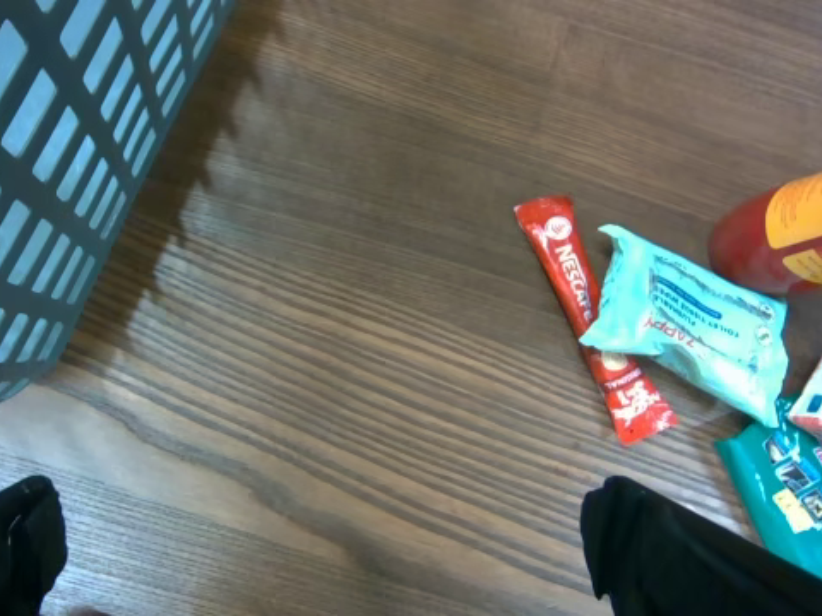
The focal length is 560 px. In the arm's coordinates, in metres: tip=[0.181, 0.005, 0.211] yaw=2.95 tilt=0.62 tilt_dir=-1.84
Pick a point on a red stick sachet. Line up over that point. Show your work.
Red stick sachet: pixel (588, 308)
Going straight down, the gripper lands at: (310, 431)
Error right in the picture ≈ 0.158 m
Error up in the picture ≈ 0.070 m
Picture right, in the arm's axes = (cos(yaw), sin(yaw)) = (cos(2.95), sin(2.95)) = (-0.982, 0.190)
Picture up, in the arm's axes = (-sin(yaw), cos(yaw)) = (-0.190, -0.982)
Move = error right × picture right + error up × picture up = 0.158 × (-0.982, 0.190) + 0.070 × (-0.190, -0.982) = (-0.168, -0.039) m
New position = tip + move = (0.181, 0.005) + (-0.168, -0.039) = (0.013, -0.034) m
Length of the move = √((-0.168)² + (-0.039)²) = 0.172 m
Lined up already (within 0.02 m)? 0.172 ≥ 0.02, so no
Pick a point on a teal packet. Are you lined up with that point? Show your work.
Teal packet: pixel (689, 317)
Going straight down, the gripper lands at: (310, 431)
Error right in the picture ≈ 0.206 m
Error up in the picture ≈ 0.065 m
Picture right, in the arm's axes = (cos(yaw), sin(yaw)) = (cos(2.95), sin(2.95)) = (-0.982, 0.190)
Picture up, in the arm's axes = (-sin(yaw), cos(yaw)) = (-0.190, -0.982)
Move = error right × picture right + error up × picture up = 0.206 × (-0.982, 0.190) + 0.065 × (-0.190, -0.982) = (-0.215, -0.025) m
New position = tip + move = (0.181, 0.005) + (-0.215, -0.025) = (-0.034, -0.020) m
Length of the move = √((-0.215)² + (-0.025)²) = 0.216 m
Lined up (within 0.02 m)? 0.216 ≥ 0.02, so no
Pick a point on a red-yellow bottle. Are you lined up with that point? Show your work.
Red-yellow bottle: pixel (810, 231)
Going straight down, the gripper lands at: (310, 431)
Error right in the picture ≈ 0.248 m
Error up in the picture ≈ 0.103 m
Picture right, in the arm's axes = (cos(yaw), sin(yaw)) = (cos(2.95), sin(2.95)) = (-0.982, 0.190)
Picture up, in the arm's axes = (-sin(yaw), cos(yaw)) = (-0.190, -0.982)
Move = error right × picture right + error up × picture up = 0.248 × (-0.982, 0.190) + 0.103 × (-0.190, -0.982) = (-0.263, -0.054) m
New position = tip + move = (0.181, 0.005) + (-0.263, -0.054) = (-0.082, -0.049) m
Length of the move = √((-0.263)² + (-0.054)²) = 0.268 m
Lined up (within 0.02 m)? 0.268 ≥ 0.02, so no
